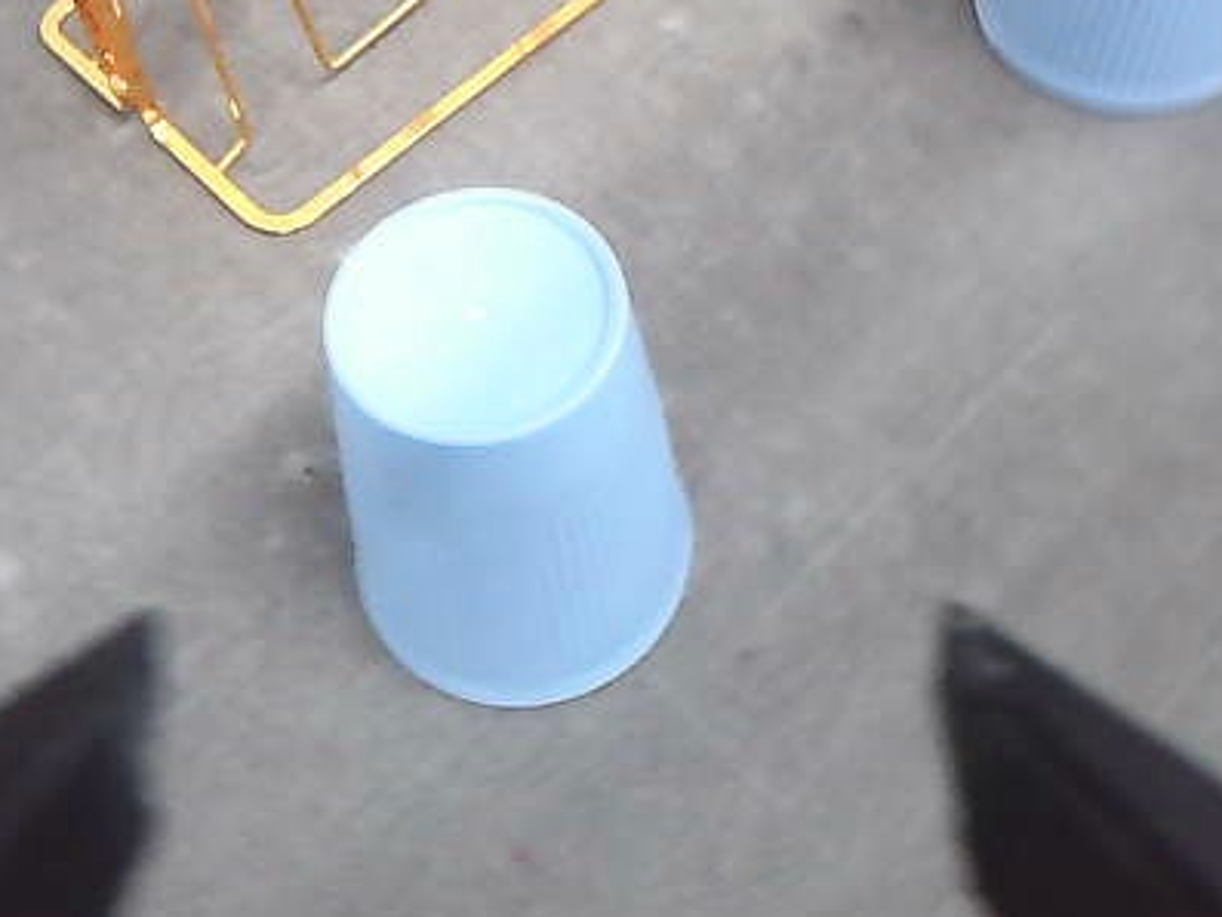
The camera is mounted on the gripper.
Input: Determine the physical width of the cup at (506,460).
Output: 65 millimeters
